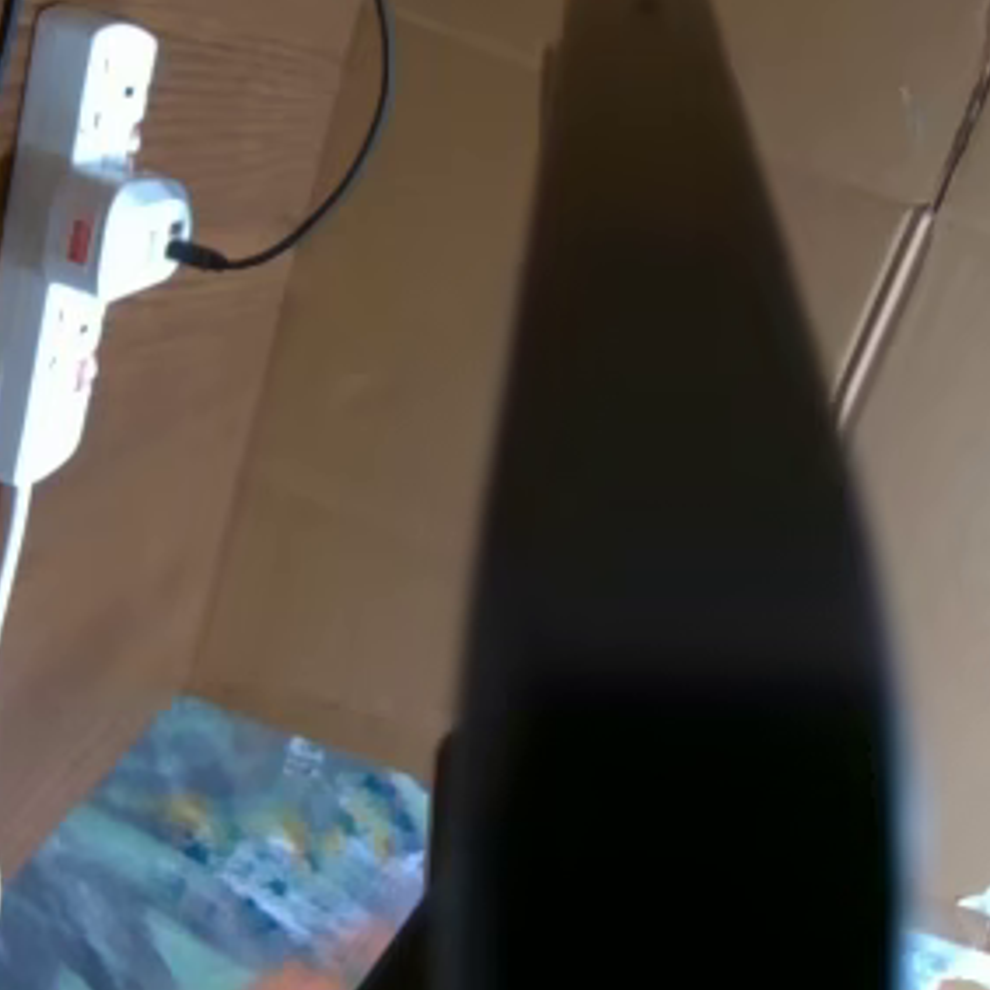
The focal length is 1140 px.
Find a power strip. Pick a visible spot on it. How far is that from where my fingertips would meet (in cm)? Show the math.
Where the fingertips would meet: at (610, 849), depth ~ 9.5 cm
Power strip: at (96, 215), depth ~ 44.7 cm
Forward = object depth - fingertip depth = 44.7 - 9.5 = 35.2 cm
Right of the fingertips ~ -20.6 cm
Down from the fingertips ~ -12.5 cm
Straight-line distance = sqrt(forward**2 + right**2 + down**2) = sqrt(35.2**2 + (-20.6)**2 + (-12.5)**2) = 42.7 cm
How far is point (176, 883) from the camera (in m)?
1.052
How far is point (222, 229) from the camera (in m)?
0.713
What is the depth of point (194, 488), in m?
0.827
